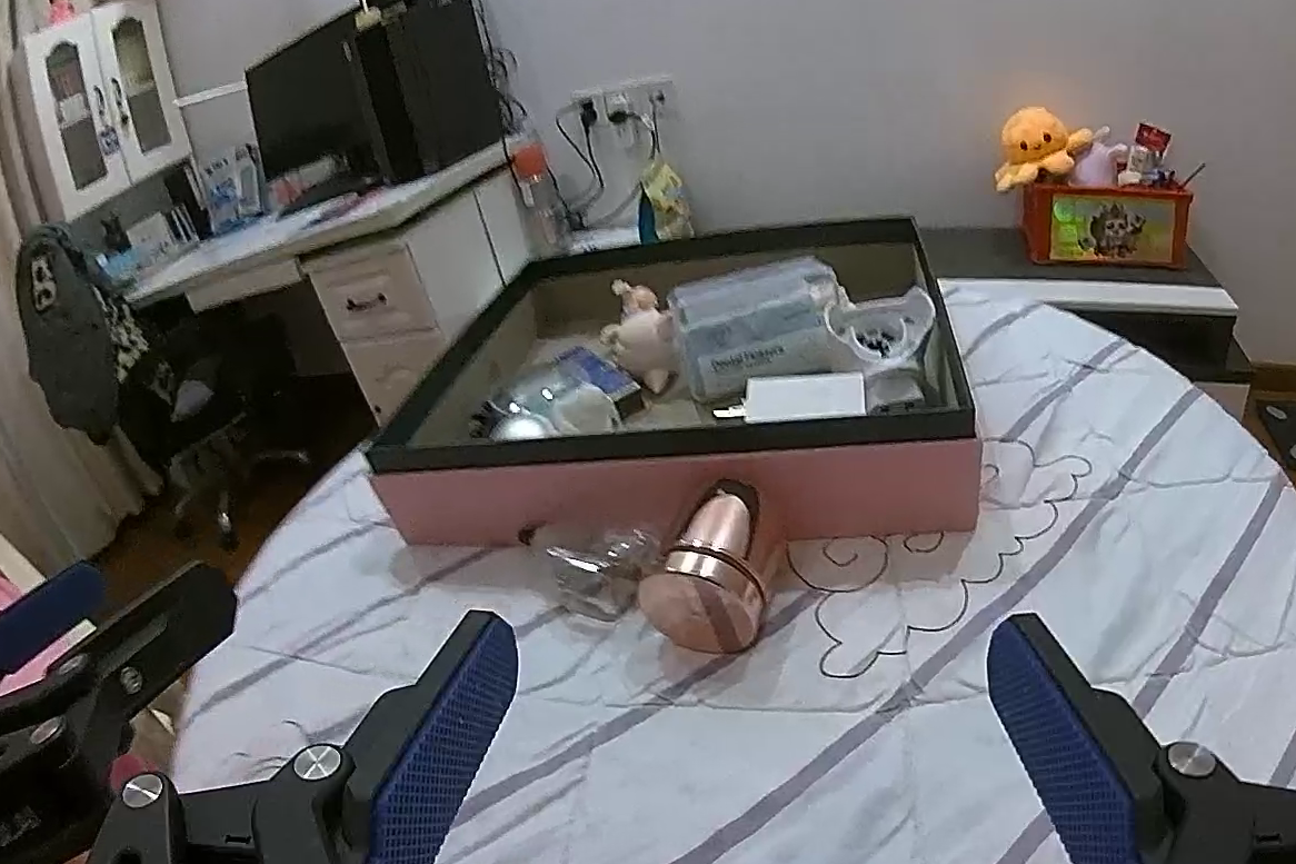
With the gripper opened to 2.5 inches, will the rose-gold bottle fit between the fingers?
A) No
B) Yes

B

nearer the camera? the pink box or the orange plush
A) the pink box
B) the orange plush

A

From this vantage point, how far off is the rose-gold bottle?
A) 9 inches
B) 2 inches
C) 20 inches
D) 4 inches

A

